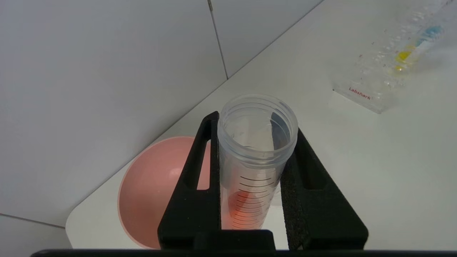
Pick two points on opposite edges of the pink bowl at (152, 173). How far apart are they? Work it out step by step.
Physical span: about 13.4 cm
Edges: (132, 240), (164, 140)
Apparent span = sqrt((164 - 132)^2 + (240 - 140)^2) = 105 px
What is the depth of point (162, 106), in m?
0.400
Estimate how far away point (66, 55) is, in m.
0.255
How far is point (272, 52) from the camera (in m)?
0.501
